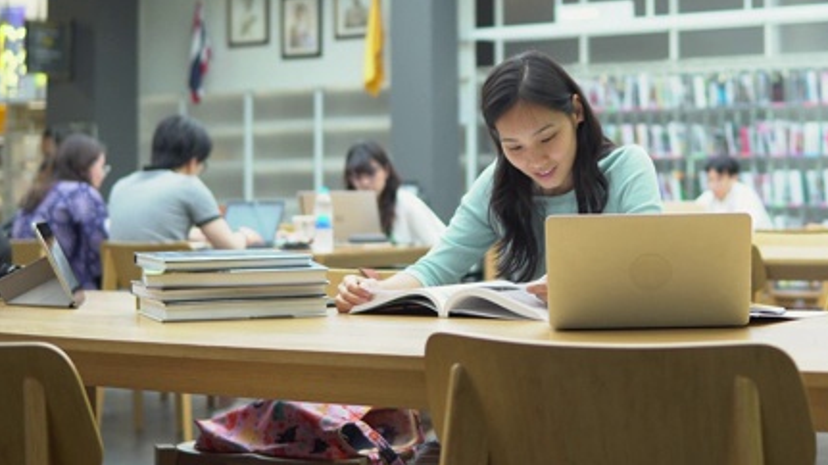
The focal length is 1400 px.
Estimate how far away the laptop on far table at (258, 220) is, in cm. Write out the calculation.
Endpoints: (224, 216), (284, 216)
Real size ≈ 33.6 cm
Size in pixels = 284 − 224 = 60 px
Distance from the camera = focal length × real size ÷ size in pixels = 1400 × 33.6 ÷ 60 = 784.0 cm
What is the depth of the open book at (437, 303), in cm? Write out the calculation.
Endpoints: (353, 308), (548, 315)
Real size ≈ 33.8 cm
Size in pixels = √((548 − 353)² + (315 − 308)²) = 195 px
Distance from the camera = focal length × real size ÷ size in pixels = 1400 × 33.8 ÷ 195 = 242.7 cm
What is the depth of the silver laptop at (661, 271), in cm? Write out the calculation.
Endpoints: (546, 274), (752, 268)
Real size ≈ 30.7 cm
Size in pixels = √((752 − 546)² + (274 − 268)²) = 206 px
Distance from the camera = focal length × real size ÷ size in pixels = 1400 × 30.7 ÷ 206 = 208.6 cm
